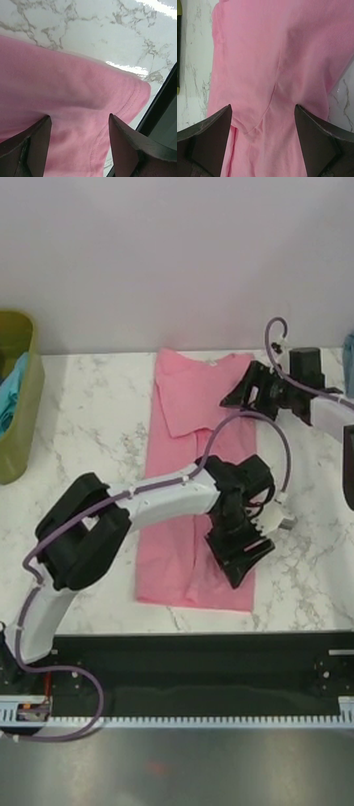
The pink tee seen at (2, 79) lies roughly 0.069m from the fingertips.
